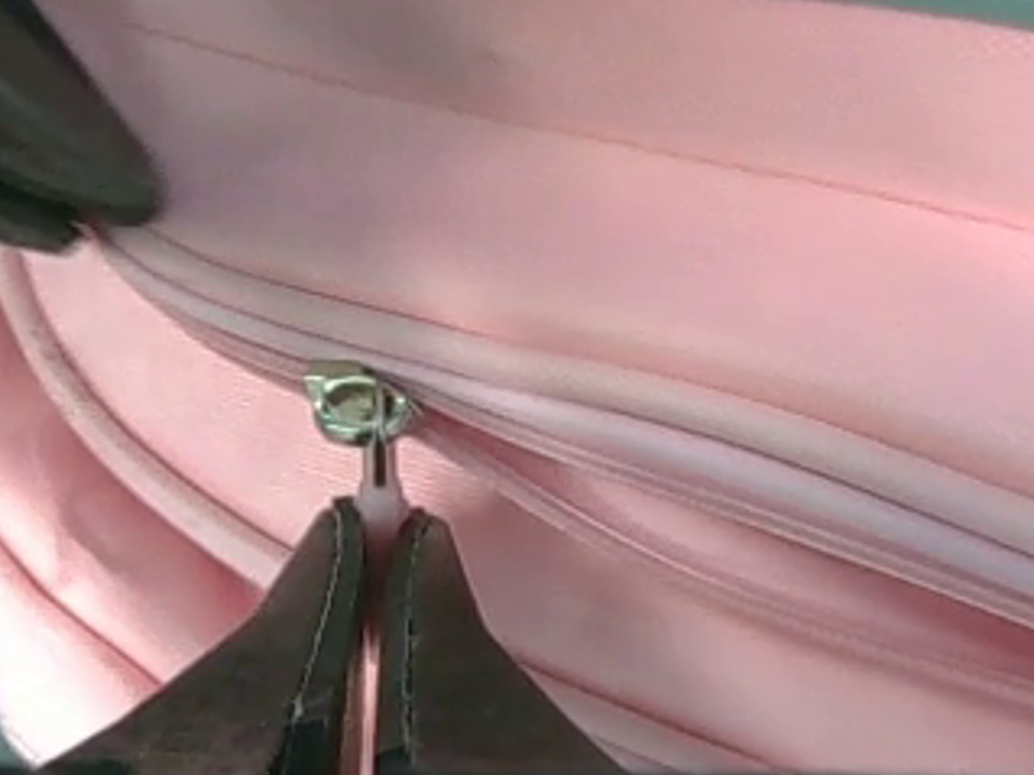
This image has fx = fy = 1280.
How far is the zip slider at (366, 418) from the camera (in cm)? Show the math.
Actual size ≈ 1.7 cm
Edges: (340, 363), (408, 503)
Apparent size = sqrt((408 - 340)^2 + (503 - 363)^2) = 156 px
Depth = focal length * actual size / apparent size = 1280 * 1.7 / 156 = 13.9 cm
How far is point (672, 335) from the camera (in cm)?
12.7
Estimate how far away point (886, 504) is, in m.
0.121
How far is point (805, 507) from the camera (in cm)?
12.5
